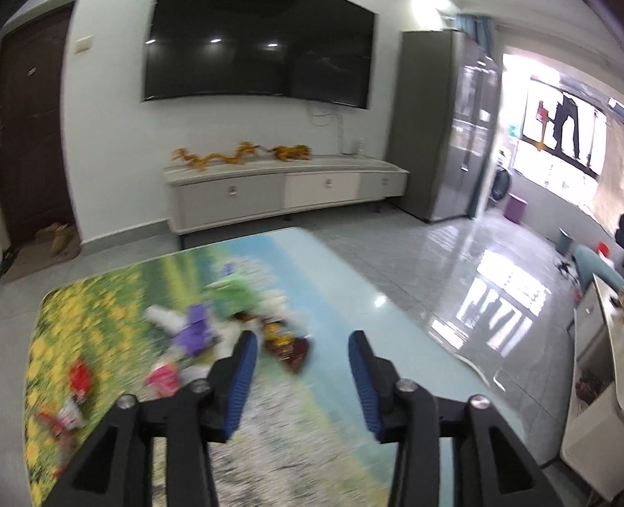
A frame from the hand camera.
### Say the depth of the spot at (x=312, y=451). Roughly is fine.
about 192 mm

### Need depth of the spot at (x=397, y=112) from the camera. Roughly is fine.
about 1950 mm

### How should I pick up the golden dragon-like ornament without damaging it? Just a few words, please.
Gently, supporting its body.

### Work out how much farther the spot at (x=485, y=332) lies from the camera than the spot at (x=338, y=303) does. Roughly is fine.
about 615 mm

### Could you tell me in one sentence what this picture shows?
Two black gripper fingers with blue pads reach over a table printed with a flowery scene and scattered with small colourful items, in a bright living room with a tiled floor.

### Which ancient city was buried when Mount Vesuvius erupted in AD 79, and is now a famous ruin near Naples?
Pompeii was buried by the eruption.

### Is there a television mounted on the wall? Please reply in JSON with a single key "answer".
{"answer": "yes"}

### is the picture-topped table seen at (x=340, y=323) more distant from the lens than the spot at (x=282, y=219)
no

